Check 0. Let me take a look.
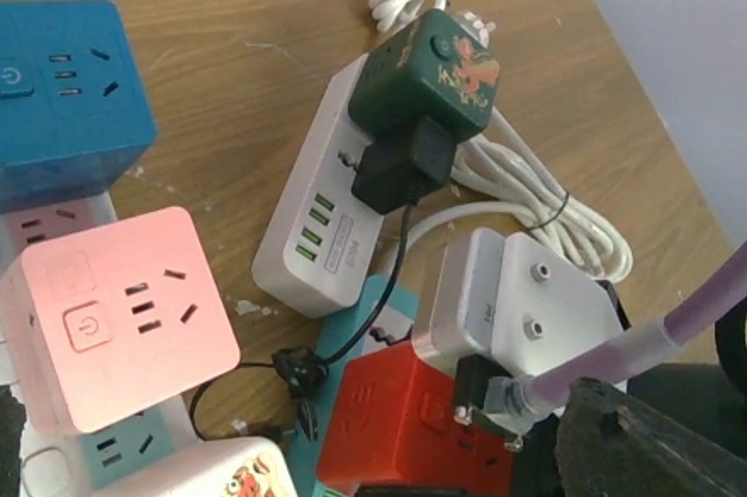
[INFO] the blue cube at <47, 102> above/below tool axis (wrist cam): 0.2cm up
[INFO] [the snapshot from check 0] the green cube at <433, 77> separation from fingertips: 26.5cm
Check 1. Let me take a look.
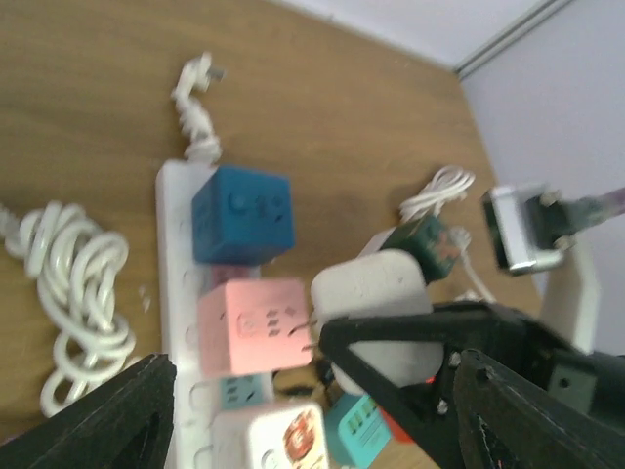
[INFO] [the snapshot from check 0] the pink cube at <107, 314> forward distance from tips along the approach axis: 9.7cm
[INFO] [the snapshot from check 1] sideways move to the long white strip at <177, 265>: 10.3cm left
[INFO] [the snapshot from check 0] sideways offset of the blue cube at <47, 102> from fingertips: 8.0cm left
